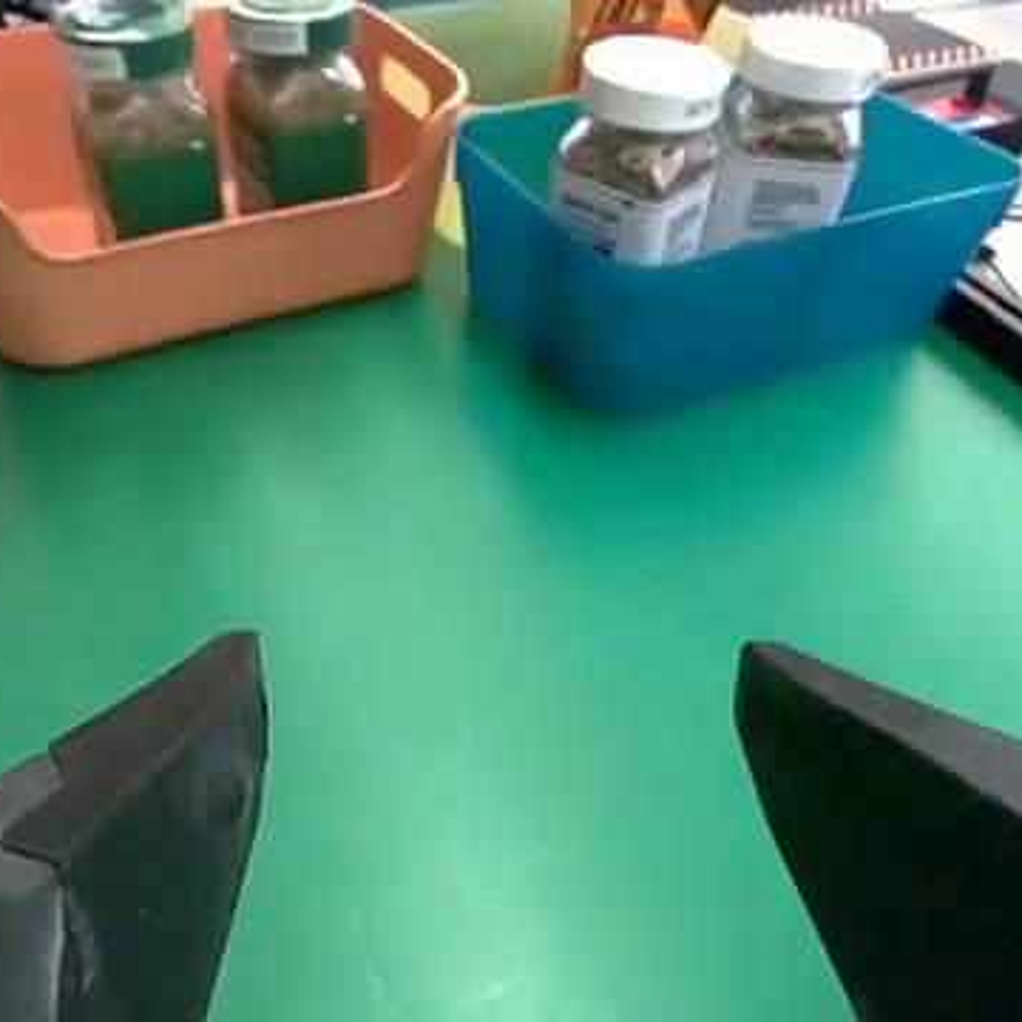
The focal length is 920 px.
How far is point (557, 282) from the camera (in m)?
0.309
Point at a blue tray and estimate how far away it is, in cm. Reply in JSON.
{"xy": [648, 339], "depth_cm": 30.1}
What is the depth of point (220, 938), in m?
0.088
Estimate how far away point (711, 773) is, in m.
0.232
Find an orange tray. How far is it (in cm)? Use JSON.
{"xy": [75, 299], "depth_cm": 31.4}
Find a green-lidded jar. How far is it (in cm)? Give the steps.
Position in the image: (293, 75)
Opposite edges: (227, 107), (364, 102)
Size in the image = sqrt((364 - 227)^2 + (107 - 102)^2) = 137 px
Actual size ≈ 4.8 cm
Distance = focal length * actual size / size in the image = 920 * 4.8 / 137 = 32.2 cm
